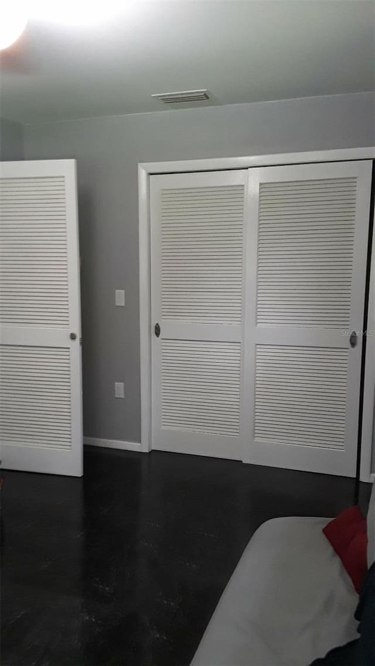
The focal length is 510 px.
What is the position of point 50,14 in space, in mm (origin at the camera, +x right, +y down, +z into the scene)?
(-580, -1344, 2133)

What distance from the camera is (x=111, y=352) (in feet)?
12.6

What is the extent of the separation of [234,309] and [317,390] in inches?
31.3

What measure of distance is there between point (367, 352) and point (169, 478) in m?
1.54

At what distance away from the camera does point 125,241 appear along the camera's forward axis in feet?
12.2

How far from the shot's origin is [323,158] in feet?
10.6

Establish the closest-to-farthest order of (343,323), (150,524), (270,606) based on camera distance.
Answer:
(270,606)
(150,524)
(343,323)

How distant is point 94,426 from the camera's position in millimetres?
3969

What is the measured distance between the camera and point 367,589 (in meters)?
1.20

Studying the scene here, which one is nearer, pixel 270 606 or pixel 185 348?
pixel 270 606

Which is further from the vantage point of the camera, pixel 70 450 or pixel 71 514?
pixel 70 450

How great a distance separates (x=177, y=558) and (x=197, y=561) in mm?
104

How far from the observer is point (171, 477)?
3.38 m

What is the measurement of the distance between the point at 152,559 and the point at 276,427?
1.45 meters

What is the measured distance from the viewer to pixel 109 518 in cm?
281

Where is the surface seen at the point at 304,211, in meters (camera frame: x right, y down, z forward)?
(0.77, -0.80, 3.33)

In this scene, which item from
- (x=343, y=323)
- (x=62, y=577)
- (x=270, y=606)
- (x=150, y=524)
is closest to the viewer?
(x=270, y=606)

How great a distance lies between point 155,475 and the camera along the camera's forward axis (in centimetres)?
341

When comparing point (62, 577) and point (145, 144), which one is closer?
point (62, 577)

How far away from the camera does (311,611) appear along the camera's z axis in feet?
4.63

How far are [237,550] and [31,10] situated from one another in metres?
2.60

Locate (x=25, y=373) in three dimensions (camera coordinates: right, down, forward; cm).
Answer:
(-109, 27, 341)

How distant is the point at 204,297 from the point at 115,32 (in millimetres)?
1794
